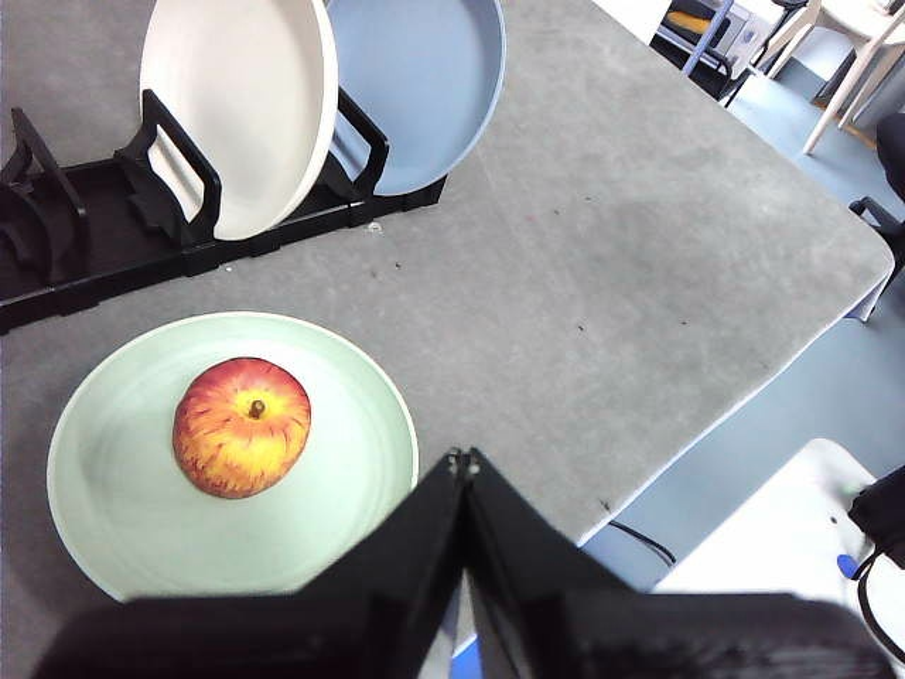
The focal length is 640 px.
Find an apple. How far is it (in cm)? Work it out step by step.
Position in the image: (242, 427)
Endpoints: (199, 489), (280, 368)
Size in pixels = √((280 − 199)² + (489 − 368)²) = 146 px
Real size ≈ 7.6 cm
Depth = focal length × real size / size in pixels = 640 × 7.6 / 146 = 33.3 cm
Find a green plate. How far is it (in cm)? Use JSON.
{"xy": [115, 495], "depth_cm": 35.3}
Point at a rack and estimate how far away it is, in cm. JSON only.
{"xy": [85, 234], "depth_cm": 38.6}
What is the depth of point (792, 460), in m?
0.53
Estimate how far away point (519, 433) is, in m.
0.47
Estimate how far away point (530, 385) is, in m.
0.50
